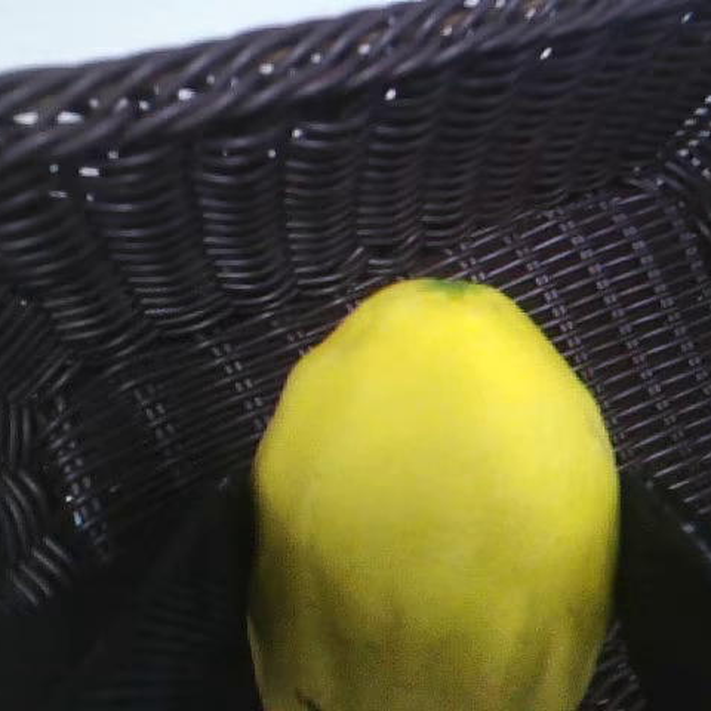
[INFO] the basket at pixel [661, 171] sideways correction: Right: 8.2 cm.
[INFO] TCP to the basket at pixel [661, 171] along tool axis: 16.0 cm.
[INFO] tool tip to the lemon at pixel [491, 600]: 2.5 cm.
